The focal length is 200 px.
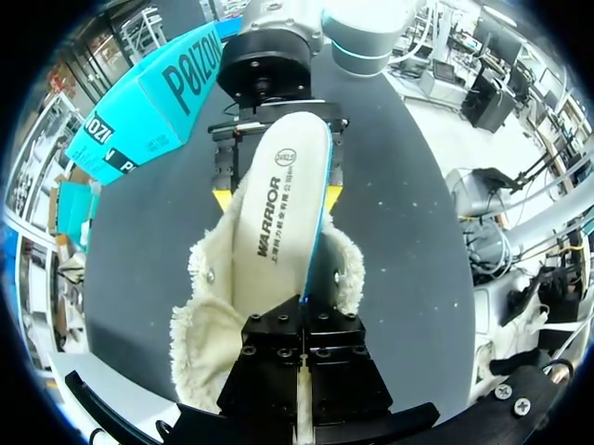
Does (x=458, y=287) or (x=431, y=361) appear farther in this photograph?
(x=458, y=287)

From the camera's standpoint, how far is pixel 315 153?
118 millimetres

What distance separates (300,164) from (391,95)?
0.310 m

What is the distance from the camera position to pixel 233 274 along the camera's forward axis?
0.123m

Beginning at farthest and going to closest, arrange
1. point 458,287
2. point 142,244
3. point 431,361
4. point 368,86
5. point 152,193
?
point 368,86 > point 152,193 > point 142,244 > point 458,287 > point 431,361

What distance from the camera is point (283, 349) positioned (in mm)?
68

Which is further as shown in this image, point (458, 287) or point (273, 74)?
point (458, 287)

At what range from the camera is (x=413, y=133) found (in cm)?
23.9

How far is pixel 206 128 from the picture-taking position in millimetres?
265

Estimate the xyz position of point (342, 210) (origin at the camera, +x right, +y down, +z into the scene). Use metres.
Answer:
(0.041, -0.018, 0.201)

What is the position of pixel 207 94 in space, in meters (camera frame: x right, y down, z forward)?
(-0.196, -0.277, 0.301)

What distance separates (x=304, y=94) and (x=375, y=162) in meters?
0.126

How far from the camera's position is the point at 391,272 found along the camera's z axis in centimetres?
17.8

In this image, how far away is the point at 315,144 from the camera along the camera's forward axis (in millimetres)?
119

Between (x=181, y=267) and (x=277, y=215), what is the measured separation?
0.150 metres

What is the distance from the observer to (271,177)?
12.6 cm

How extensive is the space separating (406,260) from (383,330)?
0.243 feet

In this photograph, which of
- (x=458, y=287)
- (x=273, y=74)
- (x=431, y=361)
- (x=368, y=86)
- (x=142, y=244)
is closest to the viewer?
(x=273, y=74)

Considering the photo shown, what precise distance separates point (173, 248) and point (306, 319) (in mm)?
196

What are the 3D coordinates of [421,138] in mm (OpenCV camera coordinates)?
(182, -137, 236)

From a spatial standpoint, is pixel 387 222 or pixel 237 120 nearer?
pixel 237 120

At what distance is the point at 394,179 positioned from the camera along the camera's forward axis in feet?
0.695

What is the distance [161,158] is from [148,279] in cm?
19.9
